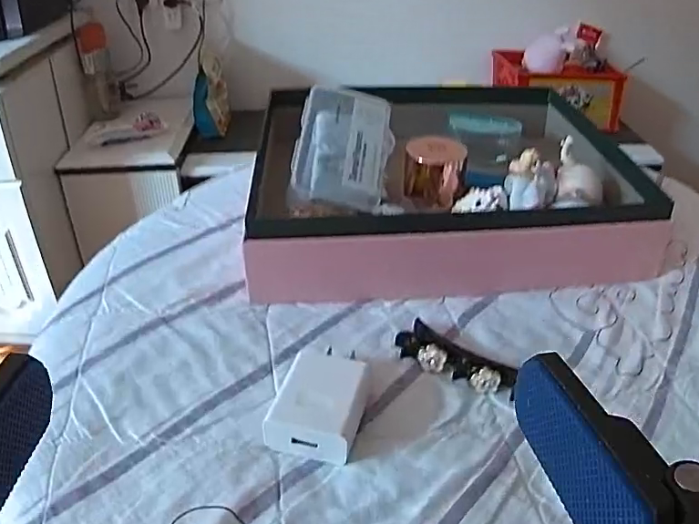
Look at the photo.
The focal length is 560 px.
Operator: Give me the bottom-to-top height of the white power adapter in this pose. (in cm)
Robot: 1.9 cm.
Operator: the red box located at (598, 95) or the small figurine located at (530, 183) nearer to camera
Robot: The small figurine.
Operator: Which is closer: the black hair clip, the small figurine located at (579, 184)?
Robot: The black hair clip.
